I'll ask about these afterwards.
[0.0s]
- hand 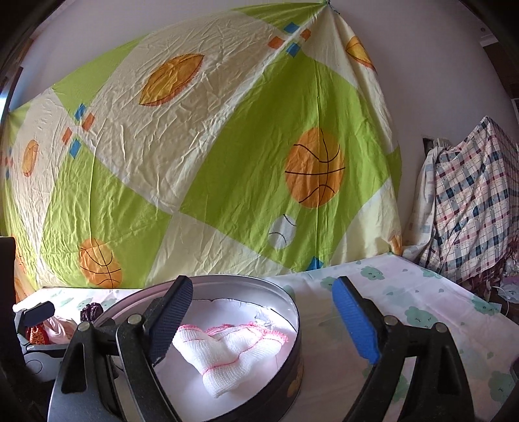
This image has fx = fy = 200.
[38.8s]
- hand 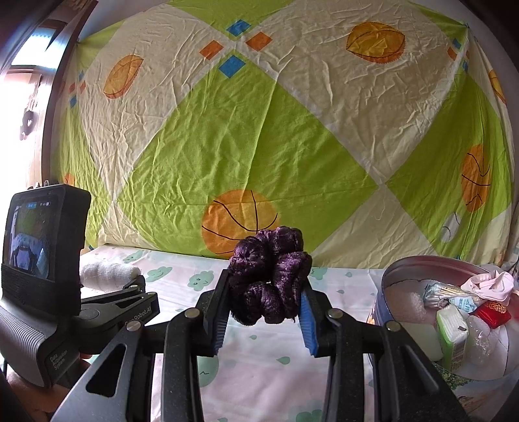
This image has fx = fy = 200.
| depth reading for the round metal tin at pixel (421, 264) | 0.256 meters |
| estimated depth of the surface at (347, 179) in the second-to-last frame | 0.395 meters |
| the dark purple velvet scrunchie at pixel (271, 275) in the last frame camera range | 0.108 meters |
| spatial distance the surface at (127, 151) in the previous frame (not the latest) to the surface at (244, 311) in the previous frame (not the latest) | 0.384 meters |
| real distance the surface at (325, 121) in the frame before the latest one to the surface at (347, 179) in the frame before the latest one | 0.135 meters |
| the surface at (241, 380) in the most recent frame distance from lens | 0.151 meters |
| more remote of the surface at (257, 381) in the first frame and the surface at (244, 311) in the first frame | The surface at (244, 311) in the first frame |
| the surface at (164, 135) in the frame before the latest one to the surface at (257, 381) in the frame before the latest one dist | 0.419 meters |
